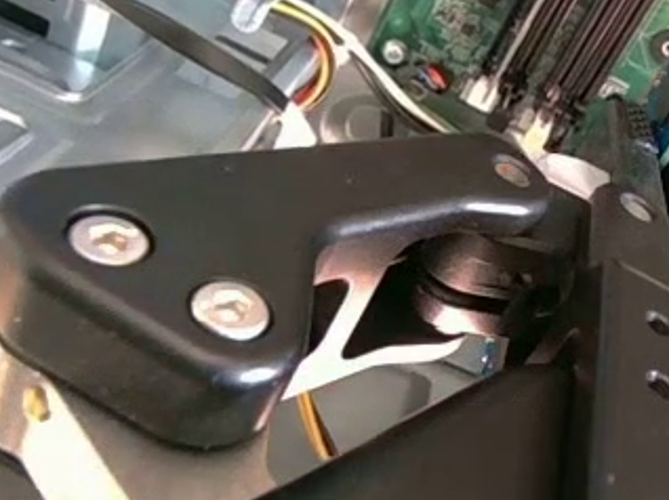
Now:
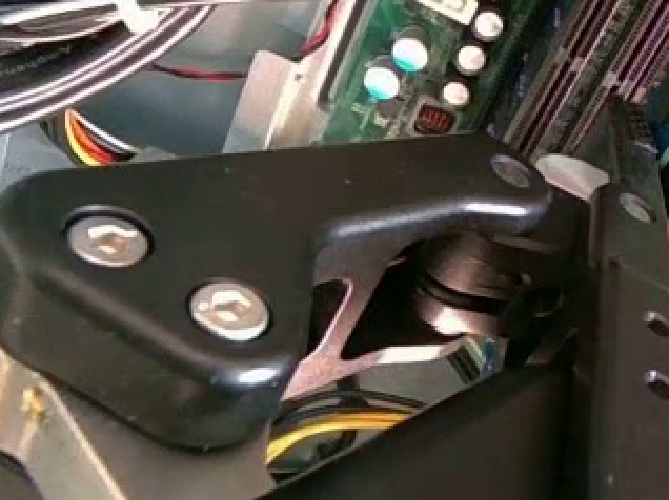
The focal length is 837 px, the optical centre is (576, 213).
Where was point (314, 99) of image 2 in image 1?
out of view
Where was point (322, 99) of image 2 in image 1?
out of view
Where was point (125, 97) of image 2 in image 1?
out of view
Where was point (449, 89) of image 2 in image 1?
out of view
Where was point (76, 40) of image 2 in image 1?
out of view
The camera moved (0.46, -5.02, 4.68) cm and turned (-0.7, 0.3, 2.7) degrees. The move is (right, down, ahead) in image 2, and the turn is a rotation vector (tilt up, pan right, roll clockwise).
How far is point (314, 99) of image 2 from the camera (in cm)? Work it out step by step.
Match in image 1: out of view, so can't triangulate
Depth by eye ≈ 20.3 cm
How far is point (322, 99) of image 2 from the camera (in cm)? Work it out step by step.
Match in image 1: out of view, so can't triangulate
Depth by eye ≈ 20.2 cm
